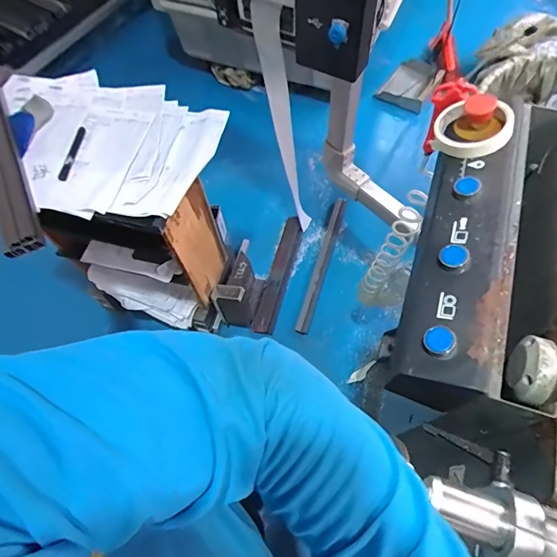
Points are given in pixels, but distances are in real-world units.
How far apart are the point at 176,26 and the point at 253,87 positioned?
0.487 metres

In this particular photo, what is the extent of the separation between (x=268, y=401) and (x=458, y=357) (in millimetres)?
234

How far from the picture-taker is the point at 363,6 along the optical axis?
71.0cm

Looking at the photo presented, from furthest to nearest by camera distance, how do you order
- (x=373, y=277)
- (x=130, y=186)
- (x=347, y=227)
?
(x=347, y=227) > (x=373, y=277) > (x=130, y=186)

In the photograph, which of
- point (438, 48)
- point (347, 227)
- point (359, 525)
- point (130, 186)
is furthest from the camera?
point (438, 48)

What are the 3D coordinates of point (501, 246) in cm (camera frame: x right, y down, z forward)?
(24.3, -3.5, 44.4)

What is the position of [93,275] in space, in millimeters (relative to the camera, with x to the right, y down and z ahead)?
(-625, -9, 1377)

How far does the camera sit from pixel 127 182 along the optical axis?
861 mm

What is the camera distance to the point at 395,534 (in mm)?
225

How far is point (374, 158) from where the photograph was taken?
191.1 cm

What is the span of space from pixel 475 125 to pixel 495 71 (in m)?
0.995

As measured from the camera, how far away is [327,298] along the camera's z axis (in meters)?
1.606

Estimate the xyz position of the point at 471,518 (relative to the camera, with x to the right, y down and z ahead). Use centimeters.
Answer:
(15.8, 19.6, 33.2)

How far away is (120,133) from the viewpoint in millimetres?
938

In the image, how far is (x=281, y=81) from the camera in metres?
1.042

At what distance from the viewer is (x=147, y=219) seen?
81.7cm

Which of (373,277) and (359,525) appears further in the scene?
(373,277)

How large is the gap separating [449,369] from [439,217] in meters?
0.189

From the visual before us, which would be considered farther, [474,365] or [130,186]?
[130,186]

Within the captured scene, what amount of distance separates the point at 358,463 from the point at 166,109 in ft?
3.089

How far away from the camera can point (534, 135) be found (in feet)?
1.916

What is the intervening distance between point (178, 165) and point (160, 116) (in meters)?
0.188
